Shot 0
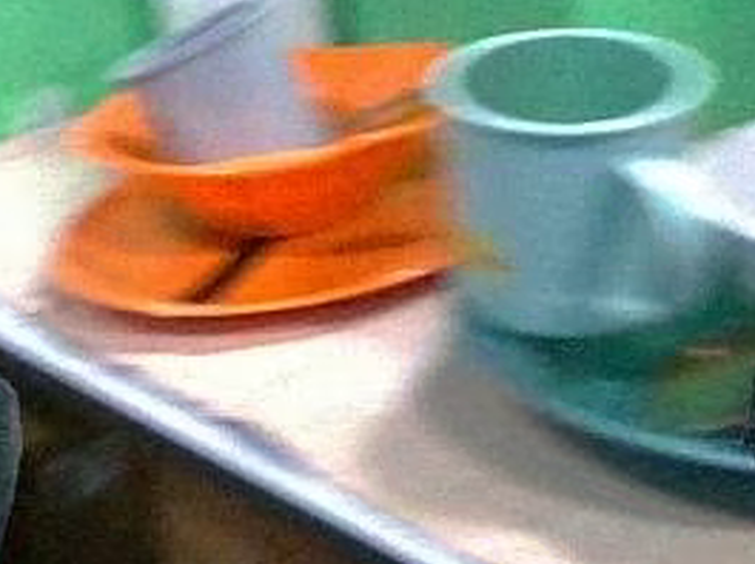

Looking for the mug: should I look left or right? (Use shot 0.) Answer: right
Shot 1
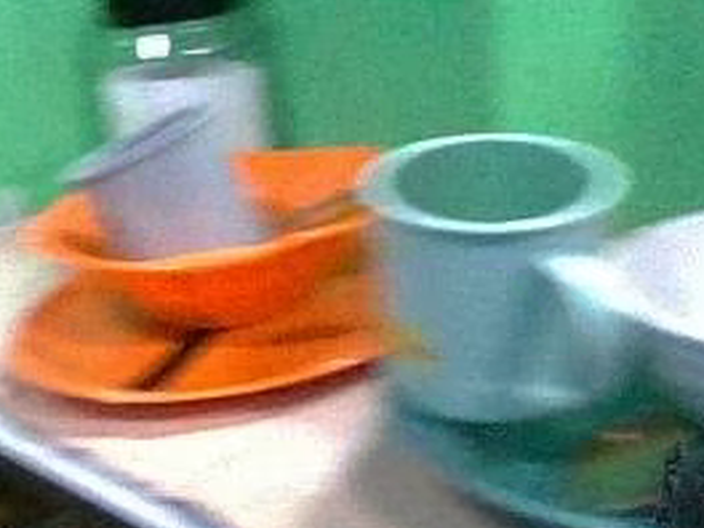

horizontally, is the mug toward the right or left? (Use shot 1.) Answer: right
